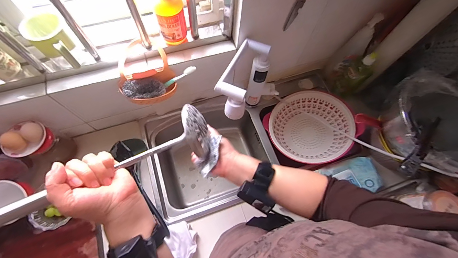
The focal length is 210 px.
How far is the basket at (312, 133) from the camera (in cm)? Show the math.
Edge pixels: (268, 126), (356, 126)
Real span ≈ 33.4 cm
Span in the image = 356 - 268 = 88 px
Distance from the camera = focal length * real span / span in the image = 210 * 33.4 / 88 = 79.7 cm
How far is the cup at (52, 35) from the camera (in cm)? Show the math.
Edge pixels: (24, 18), (80, 66)
Real span ≈ 16.2 cm
Span in the image = sqrt((80 - 24)^2 + (66 - 18)^2) = 74 px
Distance from the camera = focal length * real span / span in the image = 210 * 16.2 / 74 = 46.0 cm
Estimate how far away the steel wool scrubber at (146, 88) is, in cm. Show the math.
Edge pixels: (121, 92), (165, 86)
Real span ≈ 11.9 cm
Span in the image = sqrt((165 - 121)^2 + (92 - 86)^2) = 44 px
Distance from the camera = focal length * real span / span in the image = 210 * 11.9 / 44 = 56.8 cm
